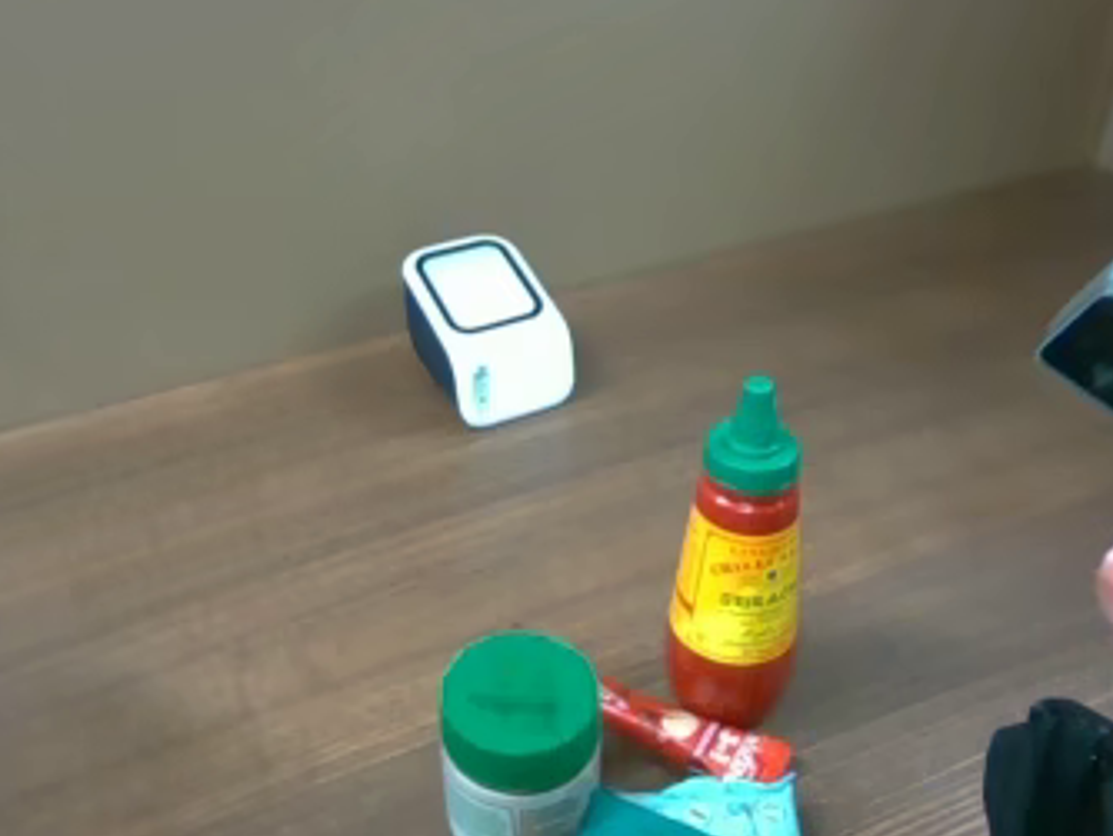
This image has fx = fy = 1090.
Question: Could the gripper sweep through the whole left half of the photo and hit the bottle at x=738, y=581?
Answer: No

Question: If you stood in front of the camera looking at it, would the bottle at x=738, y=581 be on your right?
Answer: No

